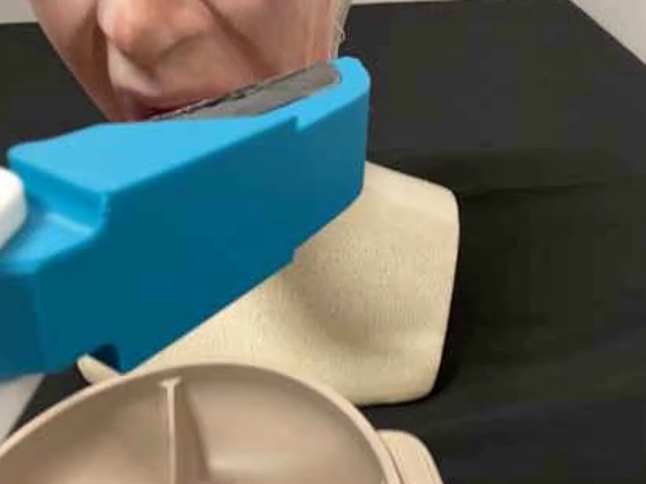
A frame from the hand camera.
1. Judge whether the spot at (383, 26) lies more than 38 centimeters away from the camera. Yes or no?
yes
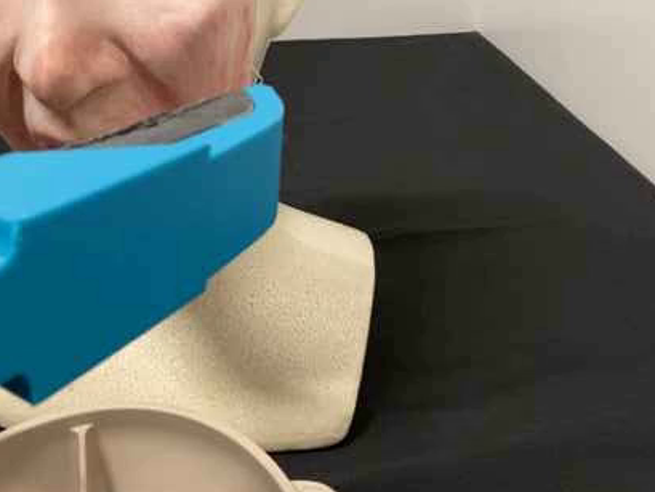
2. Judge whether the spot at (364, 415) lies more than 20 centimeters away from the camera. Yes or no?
yes
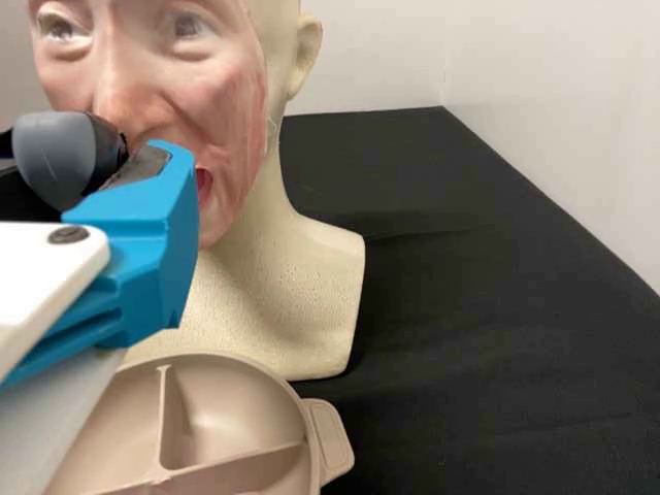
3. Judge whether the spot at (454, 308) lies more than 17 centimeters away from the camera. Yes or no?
yes
